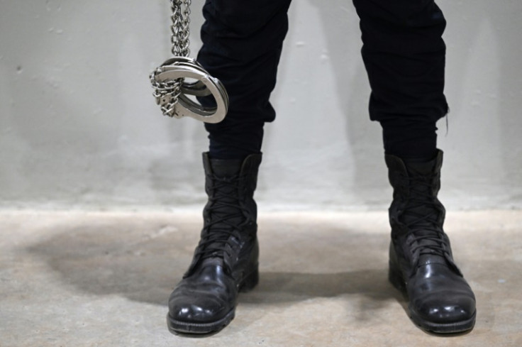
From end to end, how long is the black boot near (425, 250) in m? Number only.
0.30

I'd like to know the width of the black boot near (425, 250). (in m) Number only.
0.10

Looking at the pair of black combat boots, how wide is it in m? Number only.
0.43

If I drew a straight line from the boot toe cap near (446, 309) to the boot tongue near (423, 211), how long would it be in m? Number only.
0.20

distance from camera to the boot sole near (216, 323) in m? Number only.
1.58

